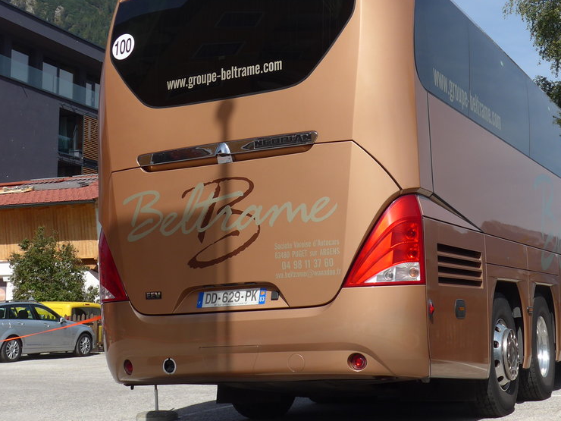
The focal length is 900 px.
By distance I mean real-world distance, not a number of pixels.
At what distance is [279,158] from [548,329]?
4957mm

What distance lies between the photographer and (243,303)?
271 inches

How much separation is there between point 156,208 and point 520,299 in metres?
3.99

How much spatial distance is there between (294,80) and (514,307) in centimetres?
373

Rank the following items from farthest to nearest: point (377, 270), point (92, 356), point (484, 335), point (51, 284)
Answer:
point (51, 284)
point (92, 356)
point (484, 335)
point (377, 270)

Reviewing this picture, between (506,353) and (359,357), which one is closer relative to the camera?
(359,357)

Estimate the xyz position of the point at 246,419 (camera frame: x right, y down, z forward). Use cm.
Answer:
(-34, 213, 923)

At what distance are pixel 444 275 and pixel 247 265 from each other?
1.54 m

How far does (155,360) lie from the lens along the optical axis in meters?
7.24

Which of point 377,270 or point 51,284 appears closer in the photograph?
point 377,270

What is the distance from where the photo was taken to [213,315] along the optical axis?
7.00 meters

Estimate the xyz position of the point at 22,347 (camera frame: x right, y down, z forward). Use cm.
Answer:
(-685, 362, 2444)

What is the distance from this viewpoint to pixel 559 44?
3324 centimetres

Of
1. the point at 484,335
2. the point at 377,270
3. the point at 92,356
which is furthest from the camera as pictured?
the point at 92,356

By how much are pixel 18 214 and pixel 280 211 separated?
32.4 metres

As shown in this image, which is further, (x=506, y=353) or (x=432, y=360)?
(x=506, y=353)

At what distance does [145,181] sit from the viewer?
7.43 m

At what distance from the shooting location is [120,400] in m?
12.3

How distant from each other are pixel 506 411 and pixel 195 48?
4.45 m

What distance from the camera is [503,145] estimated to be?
364 inches

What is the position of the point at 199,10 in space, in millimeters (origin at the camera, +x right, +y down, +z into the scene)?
(-670, -1650, 7413)

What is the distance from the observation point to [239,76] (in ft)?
23.2

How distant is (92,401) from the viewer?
12.2m
